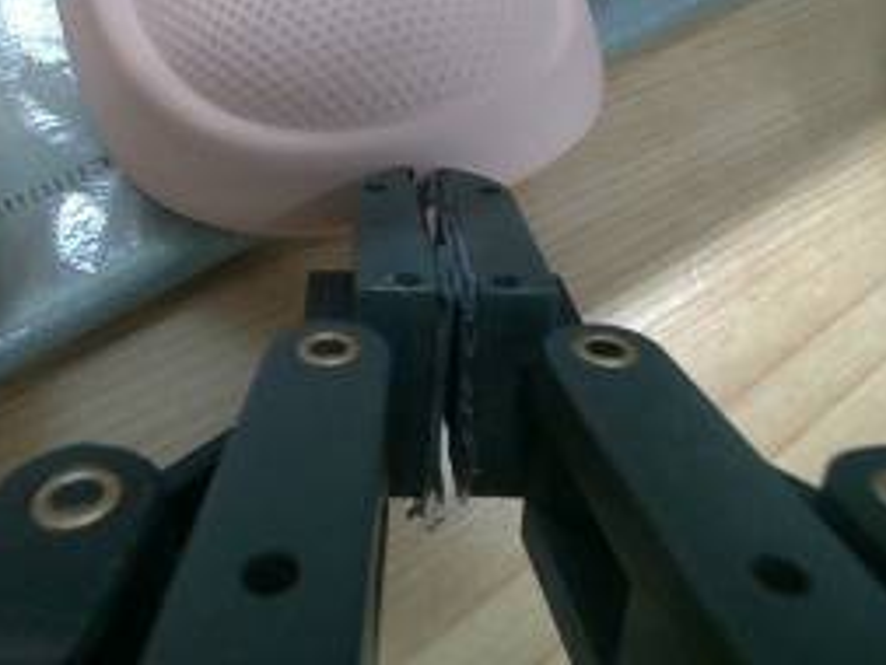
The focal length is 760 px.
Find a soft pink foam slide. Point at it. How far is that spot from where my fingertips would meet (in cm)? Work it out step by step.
Where the fingertips would meet: at (408, 212), depth ≈ 10.8 cm
Soft pink foam slide: at (327, 12), depth ≈ 11.5 cm
Ahead = object depth - fingertip depth = 11.5 - 10.8 = 0.7 cm
Right of the fingertips ≈ -1.2 cm
Down from the fingertips ≈ -3.1 cm
Straight-line distance = √(ahead² + right² + down²) = √(0.7² + (-1.2)² + (-3.1)²) = 3.4 cm
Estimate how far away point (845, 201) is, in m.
0.152
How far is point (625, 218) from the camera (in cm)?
14.6
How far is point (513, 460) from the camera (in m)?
0.081
